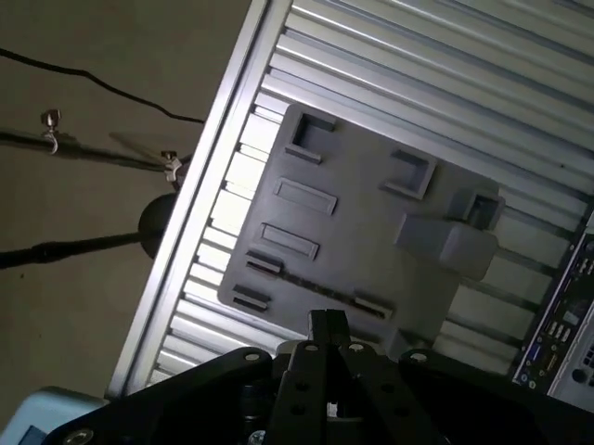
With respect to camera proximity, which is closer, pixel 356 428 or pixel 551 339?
pixel 356 428

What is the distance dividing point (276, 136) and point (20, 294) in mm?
1249

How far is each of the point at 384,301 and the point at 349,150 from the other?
0.150 meters

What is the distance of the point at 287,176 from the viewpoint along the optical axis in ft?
1.143

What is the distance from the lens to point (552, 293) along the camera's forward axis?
1.152 ft

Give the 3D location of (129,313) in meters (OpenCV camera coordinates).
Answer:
(-0.543, 0.282, 1.177)

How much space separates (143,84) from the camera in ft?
3.758

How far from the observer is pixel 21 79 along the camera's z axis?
1158 millimetres

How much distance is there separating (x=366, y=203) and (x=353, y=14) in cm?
18.0

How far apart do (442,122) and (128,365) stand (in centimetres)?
39.6

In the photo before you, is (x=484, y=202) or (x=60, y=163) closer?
(x=484, y=202)

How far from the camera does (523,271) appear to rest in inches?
14.13

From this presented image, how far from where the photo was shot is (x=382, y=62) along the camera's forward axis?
0.347 meters

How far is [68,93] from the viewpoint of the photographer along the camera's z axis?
3.793ft

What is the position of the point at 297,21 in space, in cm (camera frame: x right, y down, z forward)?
(0.0, -19.5, 34.7)

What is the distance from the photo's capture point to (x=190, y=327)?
371 mm

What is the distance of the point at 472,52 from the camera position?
344mm

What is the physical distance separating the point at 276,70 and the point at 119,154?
1.199ft

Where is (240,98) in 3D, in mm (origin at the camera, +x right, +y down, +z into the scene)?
(-55, -124, 354)

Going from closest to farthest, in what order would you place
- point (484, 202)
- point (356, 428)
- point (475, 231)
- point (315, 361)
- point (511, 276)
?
point (356, 428) → point (315, 361) → point (475, 231) → point (484, 202) → point (511, 276)

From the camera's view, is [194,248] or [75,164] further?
[75,164]

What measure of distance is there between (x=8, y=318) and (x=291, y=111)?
1325 mm

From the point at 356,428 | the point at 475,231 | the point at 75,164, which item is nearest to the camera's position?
the point at 356,428
